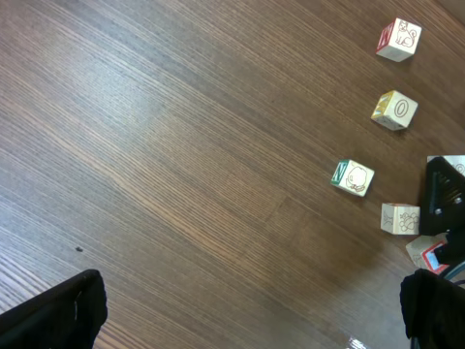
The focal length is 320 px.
(1) Teleop here, how wide is the wooden cube at x=352, y=177 so I can set the jaws? Reply in plain English.
Solution: 37 millimetres
(2) What does the pale block at x=399, y=39 measure across? Reply in plain English.
Solution: Around 38 millimetres across.
